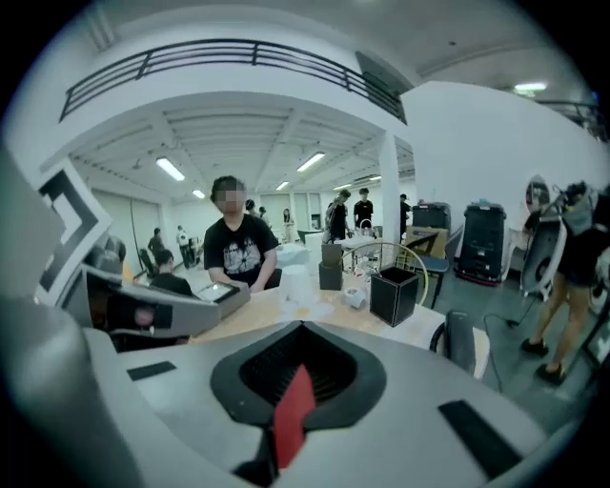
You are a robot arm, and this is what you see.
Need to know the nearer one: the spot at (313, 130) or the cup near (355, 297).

The cup near (355, 297), I think.

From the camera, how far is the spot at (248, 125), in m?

Its depth is about 1.812 m.

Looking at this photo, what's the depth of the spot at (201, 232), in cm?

It's 430.0 cm away.

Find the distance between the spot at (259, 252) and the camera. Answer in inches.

That's 37.8 in.

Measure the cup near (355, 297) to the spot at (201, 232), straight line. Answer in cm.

My estimate is 542.6 cm.

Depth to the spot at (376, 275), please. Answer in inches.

Maybe 12.8 in.

